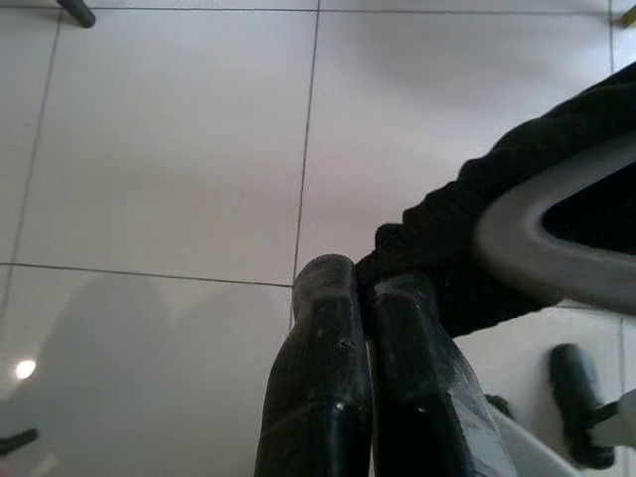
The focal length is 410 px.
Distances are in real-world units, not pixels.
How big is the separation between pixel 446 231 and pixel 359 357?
0.046 m

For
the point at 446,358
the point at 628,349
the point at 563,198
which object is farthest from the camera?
the point at 628,349

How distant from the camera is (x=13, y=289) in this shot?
78.4cm

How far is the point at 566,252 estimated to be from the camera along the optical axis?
0.249 feet

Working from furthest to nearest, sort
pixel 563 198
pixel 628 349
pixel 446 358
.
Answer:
pixel 628 349, pixel 563 198, pixel 446 358

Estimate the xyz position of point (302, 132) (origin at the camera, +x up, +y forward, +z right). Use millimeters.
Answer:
(213, 755, -33)

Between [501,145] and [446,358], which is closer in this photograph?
[446,358]

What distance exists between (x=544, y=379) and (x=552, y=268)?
73.6 centimetres

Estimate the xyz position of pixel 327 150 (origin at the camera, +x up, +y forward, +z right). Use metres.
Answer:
(0.178, 0.750, 0.014)

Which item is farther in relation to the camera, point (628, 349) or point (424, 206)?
point (628, 349)

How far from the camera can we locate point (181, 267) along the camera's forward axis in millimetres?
753

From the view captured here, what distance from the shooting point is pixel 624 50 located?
76.2 centimetres

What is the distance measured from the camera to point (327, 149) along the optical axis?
75.0cm

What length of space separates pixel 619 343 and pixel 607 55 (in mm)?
548

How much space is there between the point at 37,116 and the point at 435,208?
973 mm

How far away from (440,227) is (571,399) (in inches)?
28.43

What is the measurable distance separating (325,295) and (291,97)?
29.54 inches

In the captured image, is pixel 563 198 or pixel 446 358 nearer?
pixel 446 358

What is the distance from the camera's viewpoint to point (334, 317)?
0.068 meters

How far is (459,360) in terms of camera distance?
2.56 inches

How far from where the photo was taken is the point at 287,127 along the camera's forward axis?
758 millimetres

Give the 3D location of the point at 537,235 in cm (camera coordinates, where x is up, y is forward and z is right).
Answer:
(0.2, 8.1, 4.5)

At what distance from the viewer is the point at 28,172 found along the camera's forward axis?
801 mm
